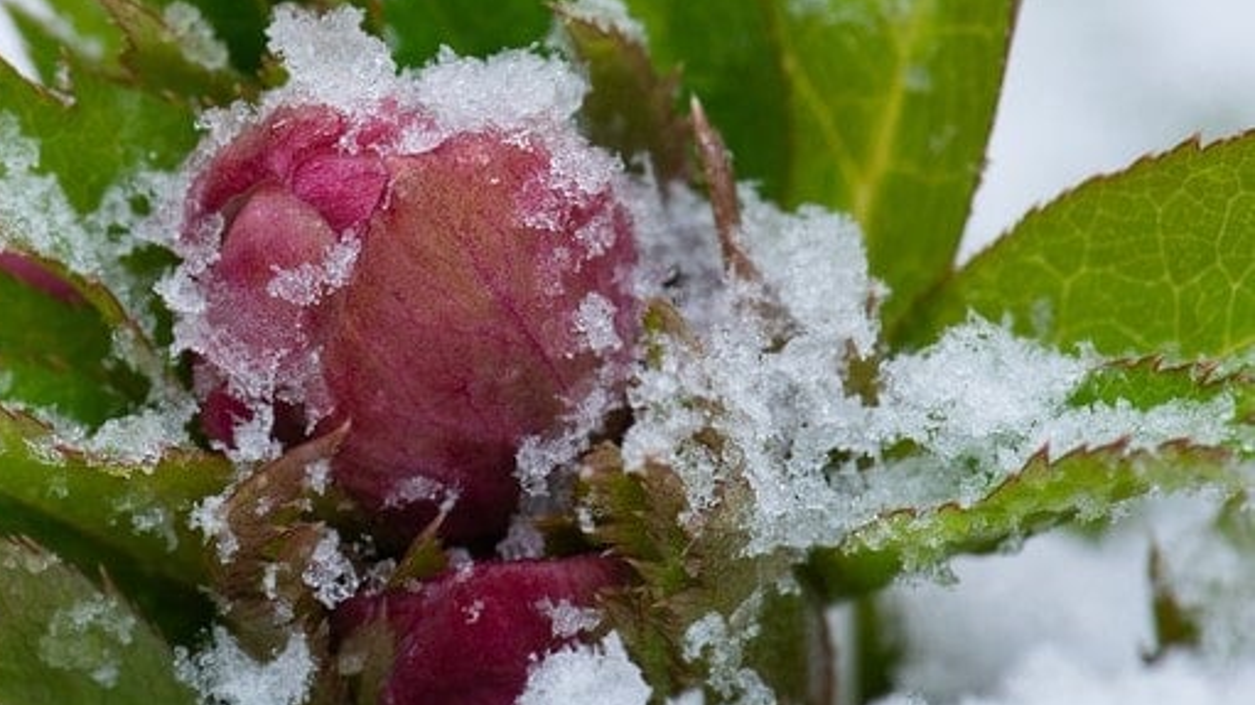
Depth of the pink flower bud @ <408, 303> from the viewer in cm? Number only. 14.3
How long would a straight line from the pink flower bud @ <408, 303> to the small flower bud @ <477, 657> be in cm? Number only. 1.8
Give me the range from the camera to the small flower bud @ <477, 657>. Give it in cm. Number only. 14.7
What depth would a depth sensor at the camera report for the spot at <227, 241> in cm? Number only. 14.5
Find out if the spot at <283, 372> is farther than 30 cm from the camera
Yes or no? No
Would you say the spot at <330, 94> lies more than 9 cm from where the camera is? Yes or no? Yes
